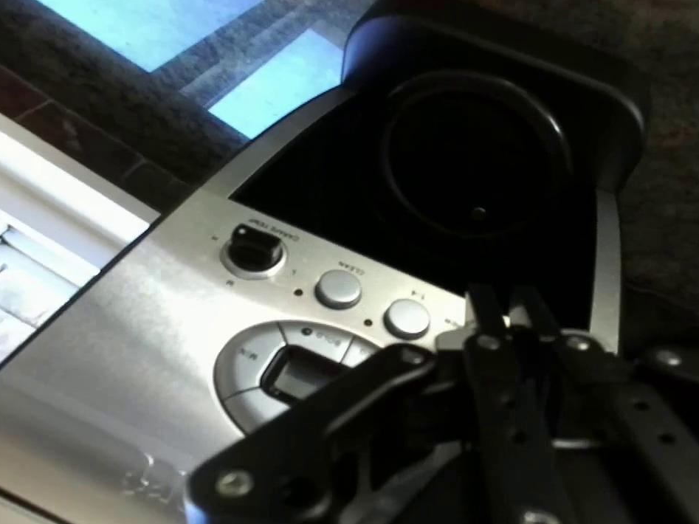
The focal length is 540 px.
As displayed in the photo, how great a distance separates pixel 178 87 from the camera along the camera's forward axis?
498 millimetres

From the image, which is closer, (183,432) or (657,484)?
(657,484)

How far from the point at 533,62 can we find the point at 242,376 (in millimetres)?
248

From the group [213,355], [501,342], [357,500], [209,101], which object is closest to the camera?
[357,500]

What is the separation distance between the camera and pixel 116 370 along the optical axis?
147 mm

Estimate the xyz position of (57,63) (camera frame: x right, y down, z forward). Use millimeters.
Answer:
(-276, -188, 545)

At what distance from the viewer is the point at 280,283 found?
0.170 metres

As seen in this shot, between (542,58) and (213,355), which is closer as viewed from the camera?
(213,355)

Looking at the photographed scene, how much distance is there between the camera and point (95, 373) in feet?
0.480

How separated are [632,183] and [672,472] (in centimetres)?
34.2

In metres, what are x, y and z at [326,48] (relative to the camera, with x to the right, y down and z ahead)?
(-0.016, -0.159, 0.407)

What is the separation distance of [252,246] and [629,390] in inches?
4.53

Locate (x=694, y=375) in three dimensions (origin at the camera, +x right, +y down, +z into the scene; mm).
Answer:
(72, 24, 107)

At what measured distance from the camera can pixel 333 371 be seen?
0.496 feet

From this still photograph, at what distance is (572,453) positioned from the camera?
91 mm

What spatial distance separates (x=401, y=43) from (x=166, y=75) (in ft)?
0.851

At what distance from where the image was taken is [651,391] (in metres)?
0.097

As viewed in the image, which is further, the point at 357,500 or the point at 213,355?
the point at 213,355

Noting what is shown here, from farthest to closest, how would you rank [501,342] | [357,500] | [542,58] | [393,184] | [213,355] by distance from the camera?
[393,184]
[542,58]
[213,355]
[501,342]
[357,500]

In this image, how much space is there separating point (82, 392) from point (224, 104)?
1.268 ft

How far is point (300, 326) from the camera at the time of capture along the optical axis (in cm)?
15.9

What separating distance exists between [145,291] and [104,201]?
395 mm

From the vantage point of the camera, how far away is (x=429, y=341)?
0.162 metres
